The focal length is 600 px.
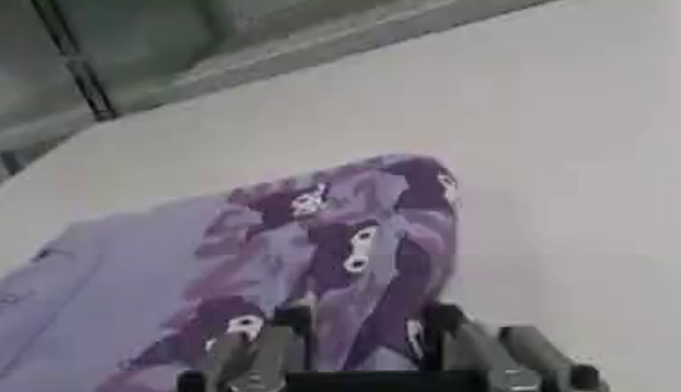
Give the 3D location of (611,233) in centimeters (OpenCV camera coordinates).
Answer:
(10.7, 1.5, 23.4)

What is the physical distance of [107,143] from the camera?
27.15 inches

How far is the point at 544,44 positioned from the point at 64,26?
0.913 m

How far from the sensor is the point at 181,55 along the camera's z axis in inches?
52.22

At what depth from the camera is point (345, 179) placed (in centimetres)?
30.0

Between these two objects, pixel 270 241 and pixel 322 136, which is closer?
pixel 270 241

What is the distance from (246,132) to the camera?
529 millimetres

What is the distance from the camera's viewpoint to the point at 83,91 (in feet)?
3.691

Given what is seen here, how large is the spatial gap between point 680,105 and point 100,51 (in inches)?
41.49

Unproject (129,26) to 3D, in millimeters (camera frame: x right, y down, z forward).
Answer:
(-421, -338, 1197)

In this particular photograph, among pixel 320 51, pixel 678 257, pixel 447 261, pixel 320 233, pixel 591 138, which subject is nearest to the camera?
pixel 678 257

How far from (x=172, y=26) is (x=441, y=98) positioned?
40.77 inches

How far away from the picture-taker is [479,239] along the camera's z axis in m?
0.265

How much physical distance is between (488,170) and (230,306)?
0.152 m

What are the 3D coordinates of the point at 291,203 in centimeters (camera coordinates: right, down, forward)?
(-2.4, 0.4, 30.3)

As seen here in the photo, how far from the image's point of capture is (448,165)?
0.336m

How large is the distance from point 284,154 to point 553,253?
0.253m

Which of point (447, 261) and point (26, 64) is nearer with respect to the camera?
point (447, 261)

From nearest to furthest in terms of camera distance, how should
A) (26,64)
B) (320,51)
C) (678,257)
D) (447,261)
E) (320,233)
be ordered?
(678,257) → (447,261) → (320,233) → (320,51) → (26,64)

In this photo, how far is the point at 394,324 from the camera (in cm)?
20.7

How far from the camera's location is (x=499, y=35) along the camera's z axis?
1.659ft

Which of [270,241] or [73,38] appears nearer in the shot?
[270,241]

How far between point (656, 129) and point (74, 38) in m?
1.043
